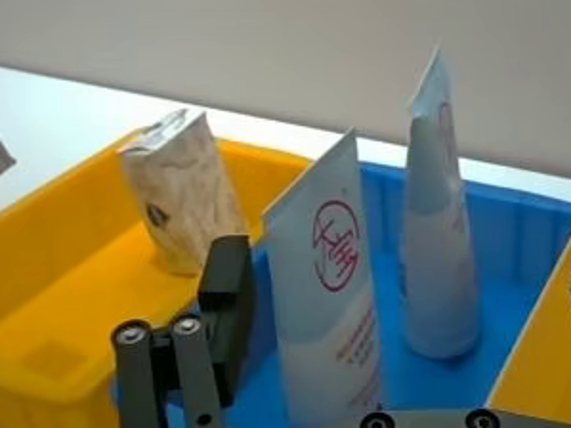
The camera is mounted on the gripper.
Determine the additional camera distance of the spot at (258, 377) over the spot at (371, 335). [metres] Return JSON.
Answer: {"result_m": 0.105}
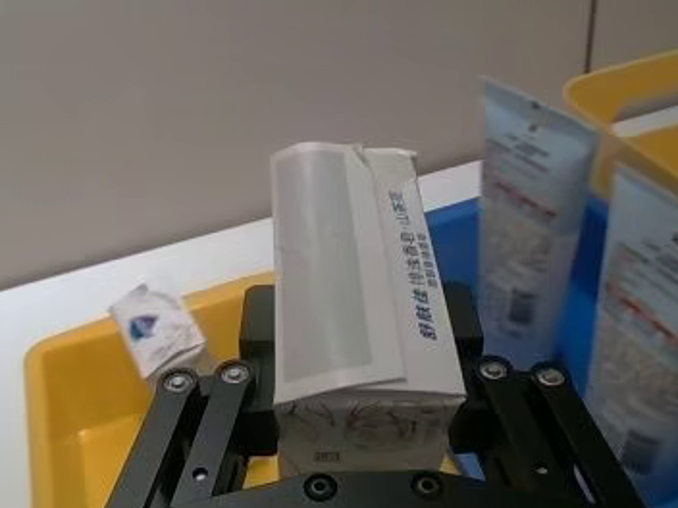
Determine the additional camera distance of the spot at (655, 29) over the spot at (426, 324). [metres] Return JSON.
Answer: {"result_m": 0.529}
